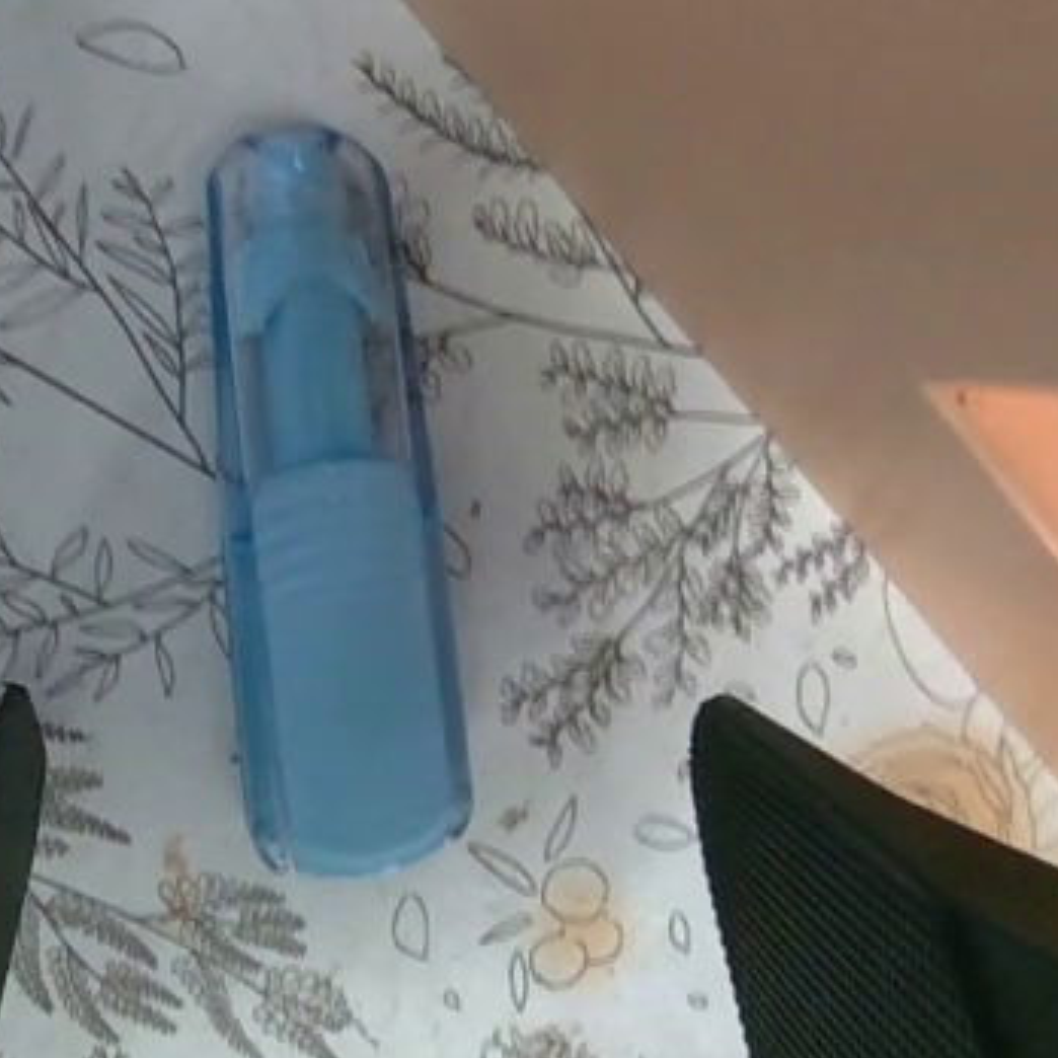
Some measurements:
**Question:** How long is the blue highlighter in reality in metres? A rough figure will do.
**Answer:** 0.08 metres.

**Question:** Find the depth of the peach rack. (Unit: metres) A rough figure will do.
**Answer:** 0.11 metres.

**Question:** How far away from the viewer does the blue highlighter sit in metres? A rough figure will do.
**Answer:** 0.14 metres.

